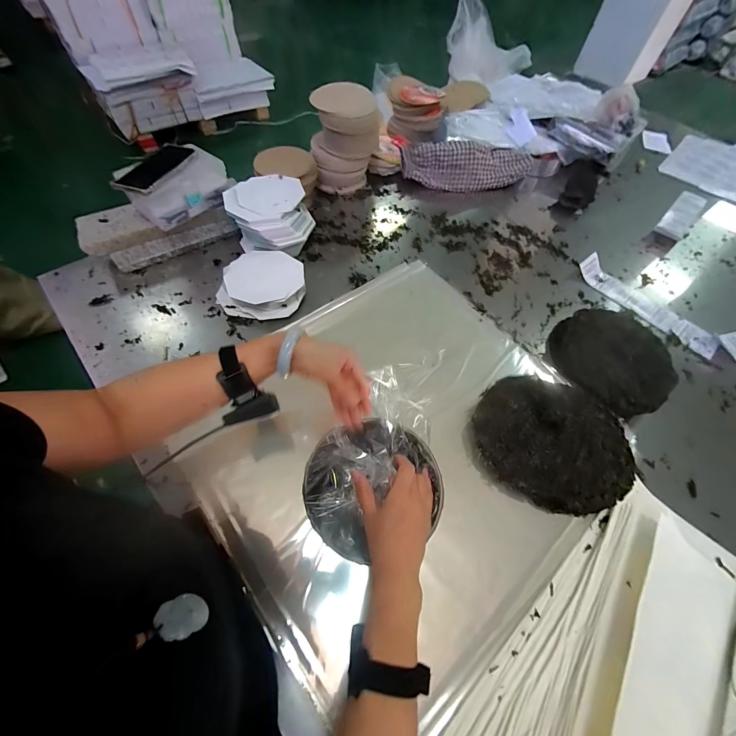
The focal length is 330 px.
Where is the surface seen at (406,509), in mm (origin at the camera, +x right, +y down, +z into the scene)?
(44, 165, 382)

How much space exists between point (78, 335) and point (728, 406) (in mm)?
1243

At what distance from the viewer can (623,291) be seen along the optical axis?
755mm

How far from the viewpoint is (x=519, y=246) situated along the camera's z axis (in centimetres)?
83.2

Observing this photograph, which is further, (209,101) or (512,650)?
(209,101)

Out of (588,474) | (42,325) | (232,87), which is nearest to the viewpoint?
(588,474)

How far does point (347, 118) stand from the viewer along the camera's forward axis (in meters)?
0.733

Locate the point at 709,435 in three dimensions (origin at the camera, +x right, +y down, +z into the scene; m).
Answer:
(0.609, 0.120, 0.584)

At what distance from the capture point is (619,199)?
951mm

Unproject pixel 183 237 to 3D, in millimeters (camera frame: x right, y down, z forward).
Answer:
(-408, -288, 722)

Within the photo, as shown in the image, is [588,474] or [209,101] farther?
[209,101]

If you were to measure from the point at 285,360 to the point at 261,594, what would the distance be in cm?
29.7

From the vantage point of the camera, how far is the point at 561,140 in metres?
0.957

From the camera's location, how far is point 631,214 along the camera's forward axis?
36.08 inches

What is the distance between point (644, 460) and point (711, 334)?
0.391 m

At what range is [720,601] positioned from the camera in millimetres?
431

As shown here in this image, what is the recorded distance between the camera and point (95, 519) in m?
0.413

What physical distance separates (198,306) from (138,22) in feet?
7.741

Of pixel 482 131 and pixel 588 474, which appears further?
pixel 482 131

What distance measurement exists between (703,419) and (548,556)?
0.424 metres

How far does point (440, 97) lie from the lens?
94.1 centimetres

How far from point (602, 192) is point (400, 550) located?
115.2 centimetres

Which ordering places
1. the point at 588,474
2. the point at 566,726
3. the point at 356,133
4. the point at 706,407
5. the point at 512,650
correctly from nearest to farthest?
the point at 566,726
the point at 512,650
the point at 588,474
the point at 706,407
the point at 356,133
